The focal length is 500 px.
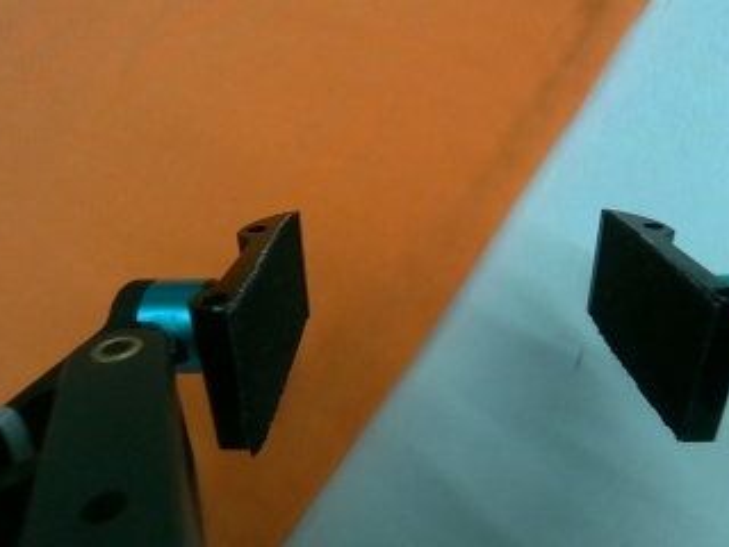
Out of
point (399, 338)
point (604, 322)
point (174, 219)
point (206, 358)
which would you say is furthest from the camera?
point (174, 219)

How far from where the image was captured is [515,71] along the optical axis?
152 millimetres

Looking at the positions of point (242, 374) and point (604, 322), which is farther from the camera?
point (604, 322)

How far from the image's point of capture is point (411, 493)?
0.102 m

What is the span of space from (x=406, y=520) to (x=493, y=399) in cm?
3.1

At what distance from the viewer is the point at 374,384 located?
116 mm

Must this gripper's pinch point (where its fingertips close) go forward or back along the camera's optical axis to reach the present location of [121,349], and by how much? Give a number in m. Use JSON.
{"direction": "back", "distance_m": 0.037}

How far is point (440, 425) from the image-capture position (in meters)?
0.108

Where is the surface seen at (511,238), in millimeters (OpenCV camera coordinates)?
(39, -9, 126)

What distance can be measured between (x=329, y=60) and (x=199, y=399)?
115 mm

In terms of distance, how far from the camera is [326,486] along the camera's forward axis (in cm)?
10.5

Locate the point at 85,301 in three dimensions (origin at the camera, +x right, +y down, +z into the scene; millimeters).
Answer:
(-70, 7, 130)

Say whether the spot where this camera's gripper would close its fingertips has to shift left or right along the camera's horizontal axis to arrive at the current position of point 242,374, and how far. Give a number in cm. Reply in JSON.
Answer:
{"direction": "left", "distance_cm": 3.7}

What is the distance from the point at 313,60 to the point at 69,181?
84mm

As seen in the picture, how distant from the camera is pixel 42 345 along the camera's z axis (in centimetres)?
12.4

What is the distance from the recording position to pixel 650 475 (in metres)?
0.097

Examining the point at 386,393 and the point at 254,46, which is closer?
the point at 386,393

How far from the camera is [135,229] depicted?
145 mm

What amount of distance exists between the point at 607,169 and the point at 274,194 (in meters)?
0.094

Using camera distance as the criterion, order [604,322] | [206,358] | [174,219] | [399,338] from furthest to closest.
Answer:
[174,219] → [399,338] → [604,322] → [206,358]

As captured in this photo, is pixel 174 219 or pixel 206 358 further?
pixel 174 219

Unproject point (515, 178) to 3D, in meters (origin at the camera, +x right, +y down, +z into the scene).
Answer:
(0.042, -0.026, 0.135)

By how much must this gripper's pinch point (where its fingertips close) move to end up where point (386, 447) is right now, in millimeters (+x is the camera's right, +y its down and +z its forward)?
(-14, 30, -3)

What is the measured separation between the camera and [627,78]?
14.8 cm

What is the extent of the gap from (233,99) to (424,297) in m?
0.092

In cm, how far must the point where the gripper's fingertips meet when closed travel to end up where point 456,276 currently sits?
1.6

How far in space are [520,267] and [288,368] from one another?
2.50 inches
